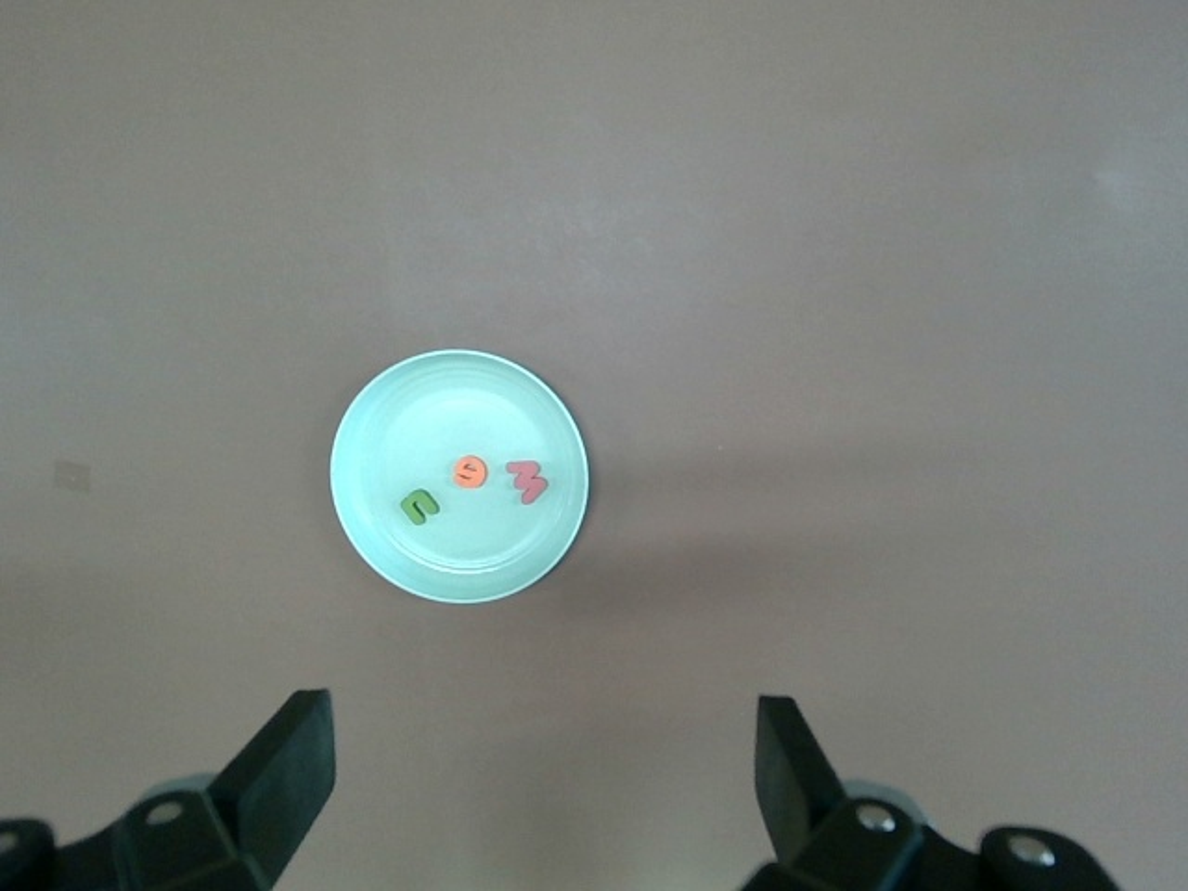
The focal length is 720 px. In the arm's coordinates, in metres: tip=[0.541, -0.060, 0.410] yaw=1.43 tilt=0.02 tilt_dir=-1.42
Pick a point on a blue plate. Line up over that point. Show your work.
Blue plate: at (459, 472)
Where the gripper would land: (592, 460)
Offset right in the picture ≈ -0.104 m
Offset up in the picture ≈ -0.008 m
Picture right, in the arm's axes = (cos(yaw), sin(yaw)) = (cos(1.43), sin(1.43)) = (0.140, 0.990)
Picture up, in the arm's axes = (-sin(yaw), cos(yaw)) = (-0.990, 0.140)
Move = offset right × picture right + offset up × picture up = -0.104 × (0.140, 0.990) + (-0.008) × (-0.990, 0.140) = (-0.007, -0.104) m
New position = tip + move = (0.541, -0.060) + (-0.007, -0.104) = (0.534, -0.164) m
Distance to move = √((-0.007)² + (-0.104)²) = 0.104 m
Lined up already (within 0.02 m)? 0.104 ≥ 0.02, so no
